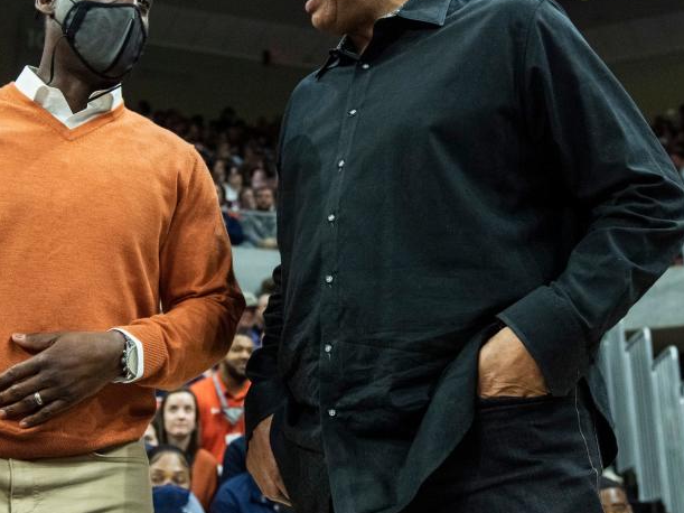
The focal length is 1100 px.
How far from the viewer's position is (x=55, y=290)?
6.15 feet

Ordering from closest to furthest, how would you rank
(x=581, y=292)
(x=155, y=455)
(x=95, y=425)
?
(x=581, y=292) → (x=95, y=425) → (x=155, y=455)

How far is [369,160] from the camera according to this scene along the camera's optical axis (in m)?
1.80

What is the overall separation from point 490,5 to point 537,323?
587 millimetres

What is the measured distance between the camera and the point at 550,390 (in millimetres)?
1601

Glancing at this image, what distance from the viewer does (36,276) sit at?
1.87m

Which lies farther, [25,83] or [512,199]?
[25,83]

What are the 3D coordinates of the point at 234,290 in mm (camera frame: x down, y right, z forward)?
(67, -210, 2167)

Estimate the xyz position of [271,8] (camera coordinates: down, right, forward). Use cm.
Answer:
(-391, -111, 1726)

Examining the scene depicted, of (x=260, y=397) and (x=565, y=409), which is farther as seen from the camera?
(x=260, y=397)

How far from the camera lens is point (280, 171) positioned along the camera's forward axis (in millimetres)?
2071

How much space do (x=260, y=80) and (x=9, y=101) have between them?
53.3ft

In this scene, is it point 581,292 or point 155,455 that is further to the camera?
point 155,455

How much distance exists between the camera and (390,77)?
6.13 ft

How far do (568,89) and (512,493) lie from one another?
0.63 m

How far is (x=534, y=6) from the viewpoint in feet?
5.90

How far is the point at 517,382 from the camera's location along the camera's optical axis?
1599 mm

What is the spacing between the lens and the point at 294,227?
1958 mm

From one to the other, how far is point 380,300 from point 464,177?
0.24 m

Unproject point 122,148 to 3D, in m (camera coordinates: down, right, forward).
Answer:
(-0.20, -0.41, 2.05)

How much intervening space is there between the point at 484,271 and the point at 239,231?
828 cm

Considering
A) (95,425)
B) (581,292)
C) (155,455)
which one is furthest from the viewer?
(155,455)

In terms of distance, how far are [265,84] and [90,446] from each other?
54.4ft
